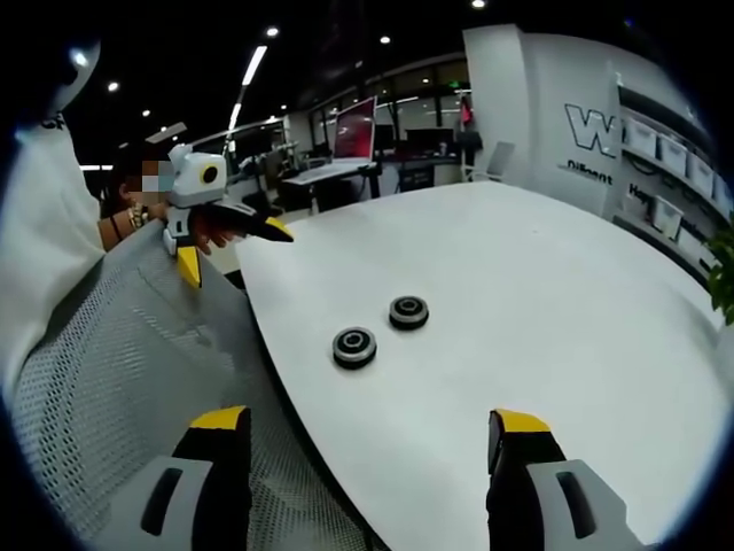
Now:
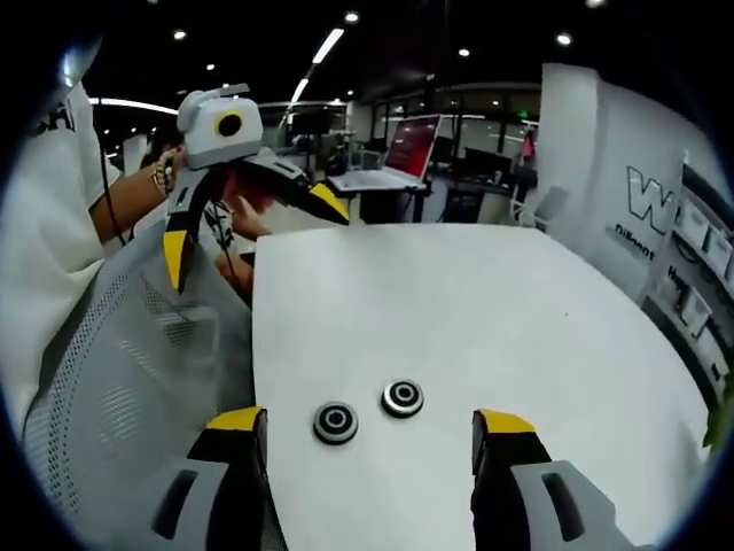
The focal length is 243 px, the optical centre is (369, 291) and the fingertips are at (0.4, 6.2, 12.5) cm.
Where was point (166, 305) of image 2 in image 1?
[174, 289]
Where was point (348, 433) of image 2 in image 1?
[368, 350]
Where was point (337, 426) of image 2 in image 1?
[356, 345]
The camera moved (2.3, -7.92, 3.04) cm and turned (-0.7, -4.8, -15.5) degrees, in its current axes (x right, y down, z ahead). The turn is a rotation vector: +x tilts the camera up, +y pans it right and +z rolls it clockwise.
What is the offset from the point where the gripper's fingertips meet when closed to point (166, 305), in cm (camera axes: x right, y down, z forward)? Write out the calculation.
Same point in image 1: (174, 289)
Lens distortion: too large to triangulate
Estimated depth ≈ 17.7 cm
Right of the camera ≈ -20.0 cm
Down from the camera ≈ 1.4 cm
Offset = (right, down, depth) - fingertips = (-20.0, 1.4, 17.7) - (0.4, 6.2, 12.5) = (-20.4, -4.8, 5.2) cm
Between the fingers? no
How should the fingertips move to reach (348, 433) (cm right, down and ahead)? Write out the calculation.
Same point in image 1: (368, 350)
Lens distortion: too large to triangulate
Estimated depth ≈ 19.4 cm
Right of the camera ≈ -1.9 cm
Down from the camera ≈ 13.0 cm
Offset = (right, down, depth) - fingertips = (-1.9, 13.0, 19.4) - (0.4, 6.2, 12.5) = (-2.3, 6.8, 6.9) cm
Between the fingers? no
